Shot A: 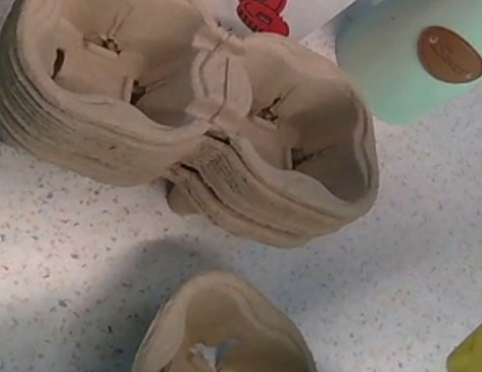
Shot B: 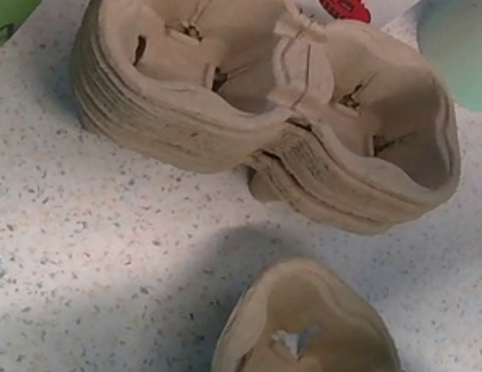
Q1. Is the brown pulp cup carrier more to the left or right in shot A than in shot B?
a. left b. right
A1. a. left

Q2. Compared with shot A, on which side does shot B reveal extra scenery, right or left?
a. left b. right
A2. a. left

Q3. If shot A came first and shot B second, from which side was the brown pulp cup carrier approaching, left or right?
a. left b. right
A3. a. left

